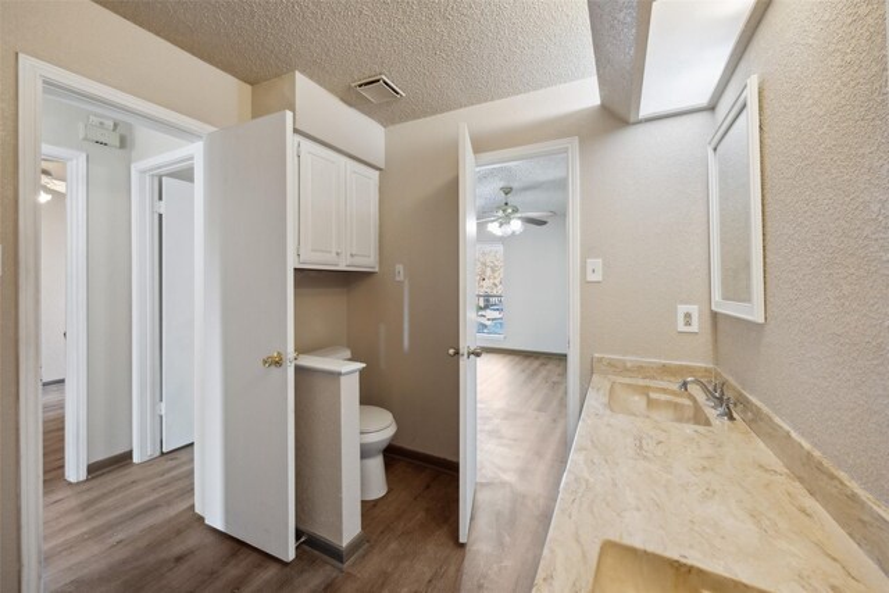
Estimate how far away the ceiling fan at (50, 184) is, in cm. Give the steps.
Opposite edges: (43, 168), (43, 204)
True size ≈ 33.3 cm
Size in the image = 204 − 168 = 36 px
Focal length ≈ 350 px
Distance = focal length × true size ÷ size in the image = 350 × 33.3 ÷ 36 = 323.7 cm
